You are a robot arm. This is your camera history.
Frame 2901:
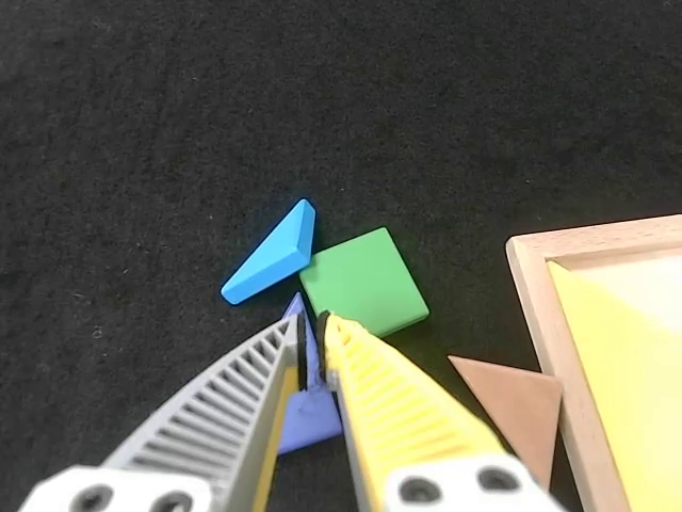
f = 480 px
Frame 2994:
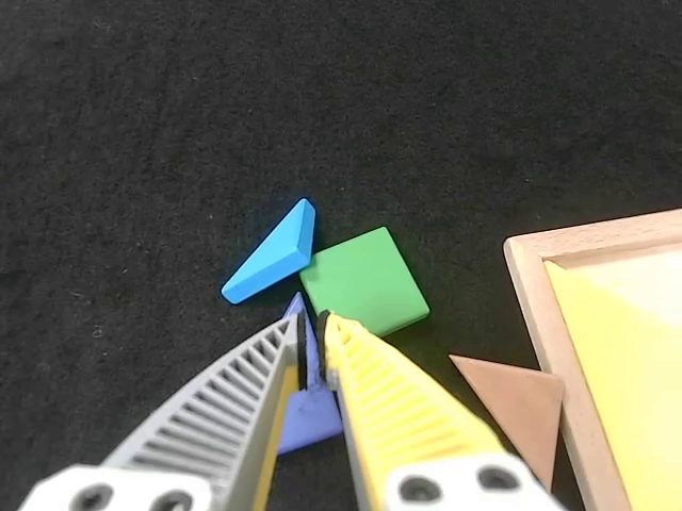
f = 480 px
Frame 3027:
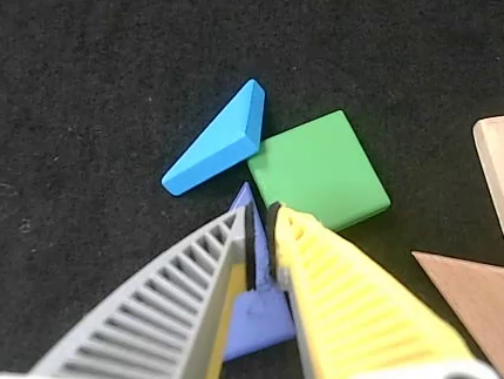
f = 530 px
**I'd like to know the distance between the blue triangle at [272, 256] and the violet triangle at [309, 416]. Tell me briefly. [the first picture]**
Close to 53 mm.

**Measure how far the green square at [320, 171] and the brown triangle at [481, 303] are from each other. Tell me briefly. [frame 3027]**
They're about 60 mm apart.

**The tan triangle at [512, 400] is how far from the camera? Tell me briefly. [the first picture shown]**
About 156 mm from the camera.

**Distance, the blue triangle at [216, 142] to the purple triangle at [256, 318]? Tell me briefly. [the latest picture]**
It's about 53 mm.

